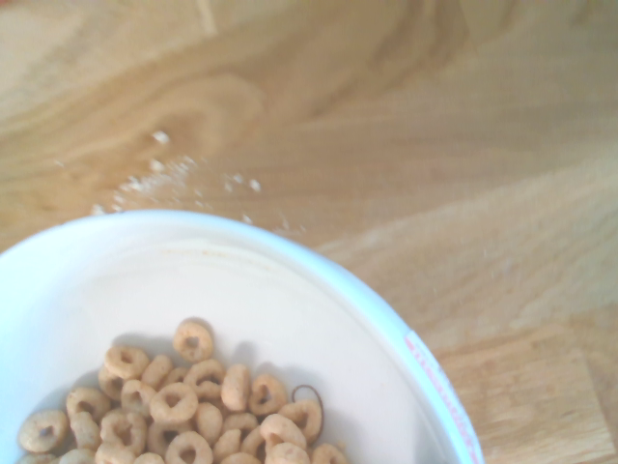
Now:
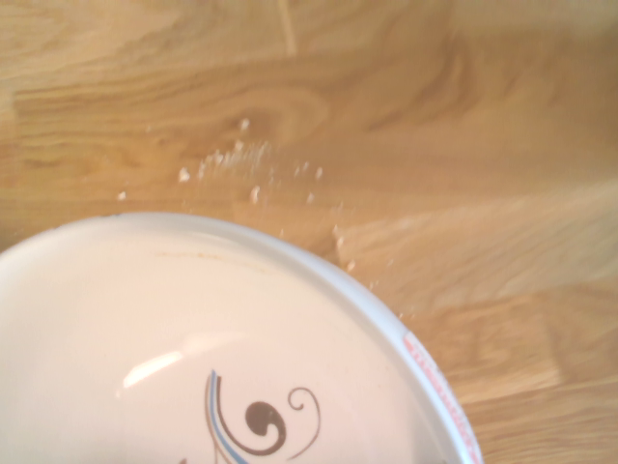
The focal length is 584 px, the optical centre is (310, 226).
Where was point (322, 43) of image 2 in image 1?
[247, 14]
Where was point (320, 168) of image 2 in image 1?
[254, 180]
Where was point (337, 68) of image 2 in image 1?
[268, 42]
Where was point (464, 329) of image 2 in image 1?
[464, 379]
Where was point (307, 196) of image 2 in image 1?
[242, 218]
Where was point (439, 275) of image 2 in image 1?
[423, 306]
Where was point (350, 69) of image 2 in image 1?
[284, 40]
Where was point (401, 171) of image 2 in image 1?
[361, 167]
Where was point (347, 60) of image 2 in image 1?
[280, 29]
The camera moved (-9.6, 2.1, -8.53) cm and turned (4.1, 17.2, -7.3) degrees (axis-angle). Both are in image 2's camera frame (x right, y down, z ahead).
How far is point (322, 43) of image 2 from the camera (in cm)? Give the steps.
Same point in image 1: (247, 14)
Lens distortion: small
With the camera's turn undone = (247, 14) rotated by (-4.1, -17.2, 7.3) degrees = (90, 29)
Parallax in x = 90 - 322 = -232 px
Pixels from centre = 90 - 310 = -220 px
Depth = (focal length * move right - pixels from centre * move ahead) / parallax = (584 * (-9.6) - (-220) * (-8.53)) / (-232) = (-5606.4 - 1876.6) / (-232) = -7483 / (-232) = 32.3 cm
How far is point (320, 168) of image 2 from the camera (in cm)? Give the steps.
Same point in image 1: (254, 180)
Lens distortion: small
With the camera's turn undone = (254, 180) rotated by (-4.1, -17.2, 7.3) degrees = (71, 201)
Parallax in x = 71 - 320 = -249 px
Pixels from centre = 71 - 310 = -239 px
Depth = (focal length * move right - pixels from centre * move ahead) / parallax = (584 * (-9.6) - (-239) * (-8.53)) / (-249) = (-5606.4 - 2038.67) / (-249) = -7645.07 / (-249) = 30.7 cm
